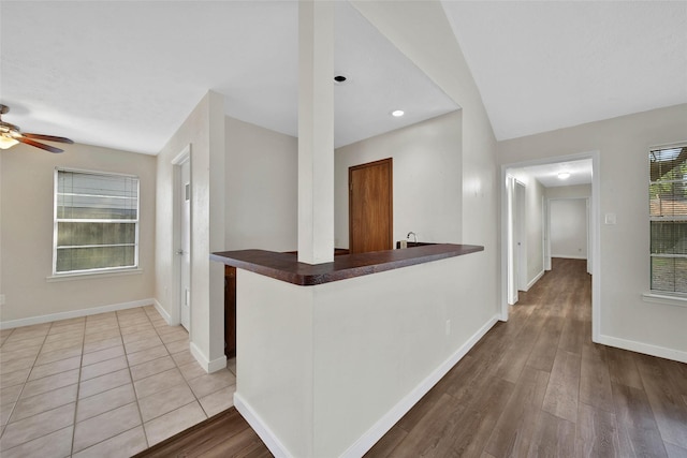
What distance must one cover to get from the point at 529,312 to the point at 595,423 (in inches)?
93.4

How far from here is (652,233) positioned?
251 cm

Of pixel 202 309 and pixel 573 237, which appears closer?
pixel 202 309

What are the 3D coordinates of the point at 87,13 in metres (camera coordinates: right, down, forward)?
(-1.50, -1.26, 1.49)

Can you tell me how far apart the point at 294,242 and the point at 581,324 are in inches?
153

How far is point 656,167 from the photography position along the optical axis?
2484mm

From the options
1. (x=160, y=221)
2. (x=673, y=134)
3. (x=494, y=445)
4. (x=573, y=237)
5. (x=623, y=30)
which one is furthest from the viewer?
(x=573, y=237)

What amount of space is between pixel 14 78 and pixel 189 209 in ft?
5.11

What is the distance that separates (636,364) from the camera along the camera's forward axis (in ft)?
7.65

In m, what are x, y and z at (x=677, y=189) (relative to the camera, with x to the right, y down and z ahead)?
(3.15, -0.37, 2.39)

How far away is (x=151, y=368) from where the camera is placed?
7.56 ft

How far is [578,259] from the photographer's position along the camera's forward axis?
8.70 m

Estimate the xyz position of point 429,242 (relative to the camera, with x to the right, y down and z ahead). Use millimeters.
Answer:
(956, 154, 2811)

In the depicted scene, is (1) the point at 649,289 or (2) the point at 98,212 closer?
(1) the point at 649,289

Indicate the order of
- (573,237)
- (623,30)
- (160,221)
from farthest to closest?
(573,237) > (160,221) > (623,30)

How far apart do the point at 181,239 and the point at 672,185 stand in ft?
17.2

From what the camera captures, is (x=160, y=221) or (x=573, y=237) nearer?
(x=160, y=221)

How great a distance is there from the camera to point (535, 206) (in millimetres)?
5934

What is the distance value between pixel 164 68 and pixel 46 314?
3859mm

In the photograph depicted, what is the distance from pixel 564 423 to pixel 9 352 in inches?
194

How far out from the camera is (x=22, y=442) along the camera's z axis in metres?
1.52

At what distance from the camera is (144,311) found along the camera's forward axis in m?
3.91

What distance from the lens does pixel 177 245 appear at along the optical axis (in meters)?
3.20
